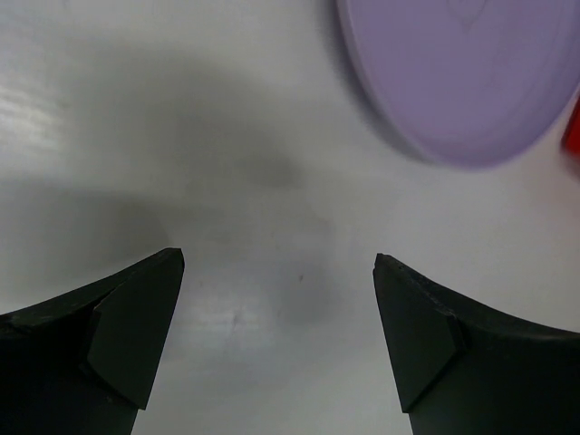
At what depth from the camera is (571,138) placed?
0.271 meters

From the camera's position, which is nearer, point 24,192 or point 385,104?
point 24,192

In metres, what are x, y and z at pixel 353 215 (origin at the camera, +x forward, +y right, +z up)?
(0.200, 0.036, 0.003)

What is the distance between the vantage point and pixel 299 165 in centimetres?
17.8

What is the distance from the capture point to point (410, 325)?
0.340ft

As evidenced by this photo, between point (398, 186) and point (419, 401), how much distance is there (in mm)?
136

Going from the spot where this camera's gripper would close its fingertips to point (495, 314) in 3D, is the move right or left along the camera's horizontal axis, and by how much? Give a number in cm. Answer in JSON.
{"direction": "right", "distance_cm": 5.5}

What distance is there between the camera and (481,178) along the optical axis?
0.241m

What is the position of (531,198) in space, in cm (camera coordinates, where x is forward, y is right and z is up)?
(27.3, 18.7, 1.7)

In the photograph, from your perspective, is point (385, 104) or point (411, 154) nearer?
point (385, 104)

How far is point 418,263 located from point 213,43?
0.176 meters

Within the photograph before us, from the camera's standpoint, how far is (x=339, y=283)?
20.7 centimetres

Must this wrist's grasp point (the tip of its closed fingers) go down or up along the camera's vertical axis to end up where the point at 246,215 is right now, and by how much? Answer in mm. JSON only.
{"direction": "up", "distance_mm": 19}

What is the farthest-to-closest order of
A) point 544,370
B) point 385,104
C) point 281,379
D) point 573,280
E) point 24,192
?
point 573,280 > point 281,379 > point 385,104 > point 24,192 > point 544,370

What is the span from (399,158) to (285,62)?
0.086m

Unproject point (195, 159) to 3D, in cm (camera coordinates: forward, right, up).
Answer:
(15.4, -4.1, 2.7)

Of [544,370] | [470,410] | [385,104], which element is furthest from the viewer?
[385,104]

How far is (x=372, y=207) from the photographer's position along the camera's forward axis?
0.671ft

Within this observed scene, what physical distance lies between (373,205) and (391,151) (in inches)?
1.25

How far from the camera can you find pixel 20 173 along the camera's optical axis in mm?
128

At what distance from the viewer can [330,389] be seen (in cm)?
22.5

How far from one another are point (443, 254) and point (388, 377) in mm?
94

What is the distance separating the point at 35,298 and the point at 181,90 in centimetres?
10.2

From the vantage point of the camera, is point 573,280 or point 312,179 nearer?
point 312,179

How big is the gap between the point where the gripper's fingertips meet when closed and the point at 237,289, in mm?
40

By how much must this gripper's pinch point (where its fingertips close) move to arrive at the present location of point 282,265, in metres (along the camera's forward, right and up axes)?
(0.038, 0.002, -0.007)

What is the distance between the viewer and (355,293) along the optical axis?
21.5 cm
